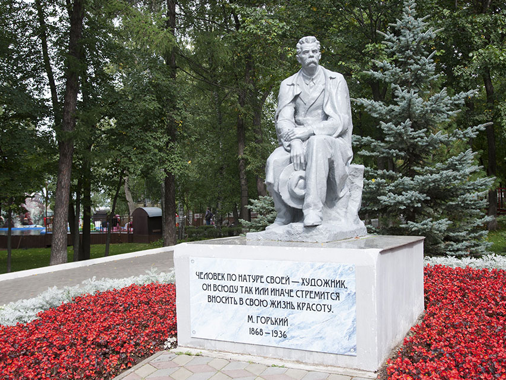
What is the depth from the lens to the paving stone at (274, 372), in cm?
378.1
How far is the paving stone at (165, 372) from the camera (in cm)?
382.4
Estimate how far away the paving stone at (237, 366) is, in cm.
393.1
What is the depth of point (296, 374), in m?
3.705
